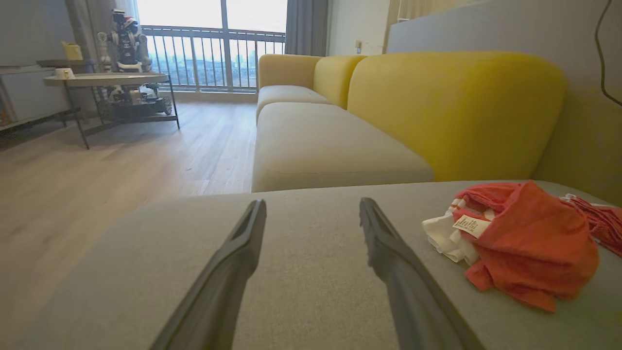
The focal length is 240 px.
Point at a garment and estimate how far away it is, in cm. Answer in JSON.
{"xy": [525, 243], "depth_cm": 25.0}
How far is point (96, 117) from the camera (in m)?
2.338
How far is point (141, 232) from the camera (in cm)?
35.3
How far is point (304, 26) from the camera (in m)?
3.280
